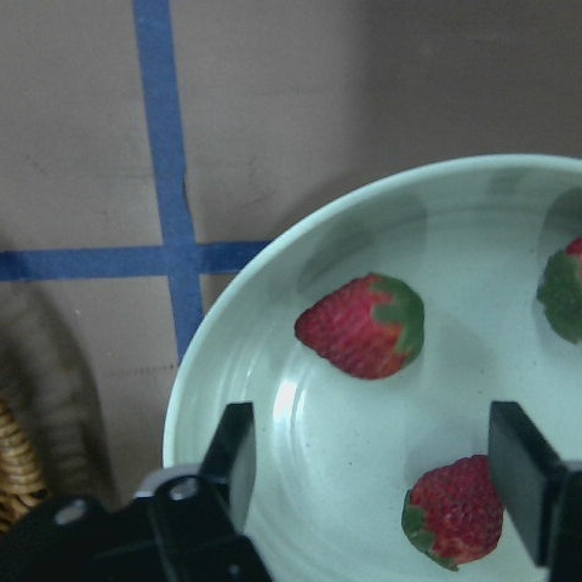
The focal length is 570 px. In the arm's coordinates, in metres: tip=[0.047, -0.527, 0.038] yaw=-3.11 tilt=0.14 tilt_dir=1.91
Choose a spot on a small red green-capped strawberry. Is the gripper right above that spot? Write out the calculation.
Small red green-capped strawberry: at (366, 326)
Where the gripper would land: (364, 376)
Error right in the image ~ 0.000 m
Error up in the image ~ 0.025 m
Image right, in the arm's axes = (cos(yaw), sin(yaw)) = (cos(-3.11), sin(-3.11)) = (-1.000, -0.032)
Image up, in the arm's axes = (-sin(yaw), cos(yaw)) = (0.032, -1.000)
Move = error right * image right + error up * image up = 0.000 * (-1.000, -0.032) + 0.025 * (0.032, -1.000) = (0.001, -0.025) m
New position = tip + move = (0.047, -0.527) + (0.001, -0.025) = (0.048, -0.552) m
Distance to move = sqrt(0.001**2 + (-0.025)**2) = 0.025 m
Lined up (within 0.02 m)? 0.025 >= 0.02, so no
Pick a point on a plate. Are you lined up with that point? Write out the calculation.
Plate: at (469, 229)
Where the gripper would land: (364, 376)
Error right in the image ~ 0.032 m
Error up in the image ~ 0.050 m
Image right, in the arm's axes = (cos(yaw), sin(yaw)) = (cos(-3.11), sin(-3.11)) = (-1.000, -0.032)
Image up, in the arm's axes = (-sin(yaw), cos(yaw)) = (0.032, -1.000)
Move = error right * image right + error up * image up = 0.032 * (-1.000, -0.032) + 0.050 * (0.032, -1.000) = (-0.030, -0.051) m
New position = tip + move = (0.047, -0.527) + (-0.030, -0.051) = (0.017, -0.578) m
Distance to move = sqrt((-0.030)**2 + (-0.051)**2) = 0.059 m
Lined up (within 0.02 m)? 0.059 >= 0.02, so no
